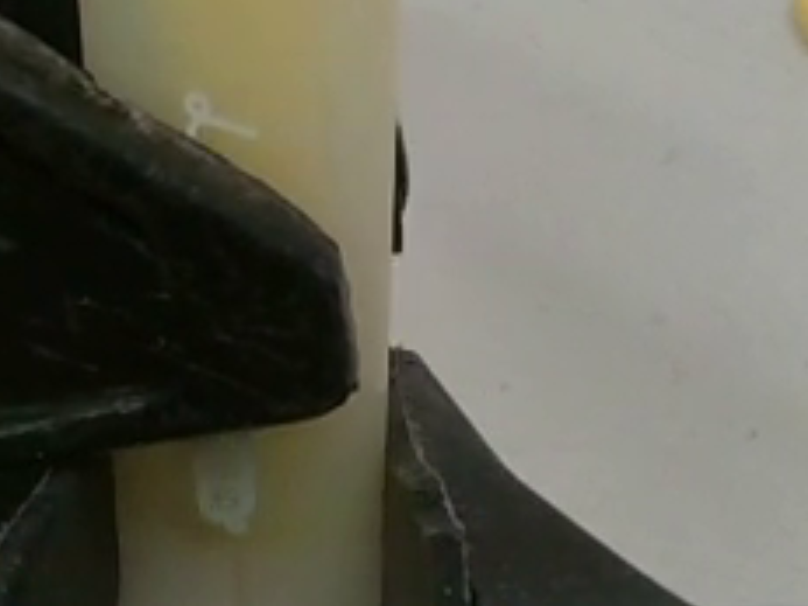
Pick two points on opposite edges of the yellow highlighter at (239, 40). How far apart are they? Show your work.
True size ≈ 2.3 cm
Edges: (85, 40), (397, 40)
Size in the image = 397 − 85 = 312 px
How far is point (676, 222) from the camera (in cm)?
37.7
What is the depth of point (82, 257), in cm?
9.3
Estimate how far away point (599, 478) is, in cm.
34.2
